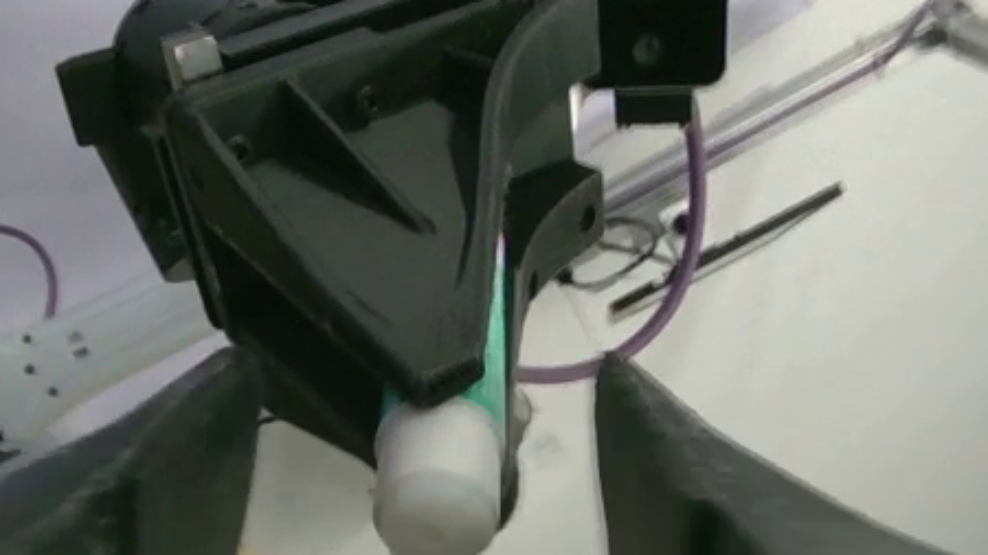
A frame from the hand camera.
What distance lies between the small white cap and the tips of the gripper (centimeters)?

2.4 cm.

